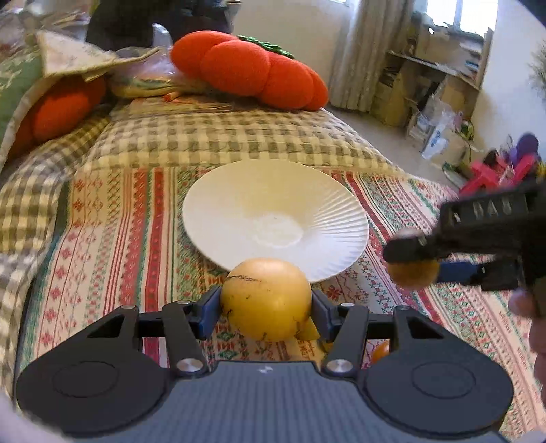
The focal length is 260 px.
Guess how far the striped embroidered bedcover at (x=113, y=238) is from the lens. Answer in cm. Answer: 27.8 cm
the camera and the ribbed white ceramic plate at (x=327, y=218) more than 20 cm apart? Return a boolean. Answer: True
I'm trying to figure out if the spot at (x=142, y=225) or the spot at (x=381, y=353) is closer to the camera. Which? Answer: The spot at (x=381, y=353)
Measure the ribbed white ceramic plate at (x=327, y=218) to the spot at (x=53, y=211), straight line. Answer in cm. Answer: 35.8 cm
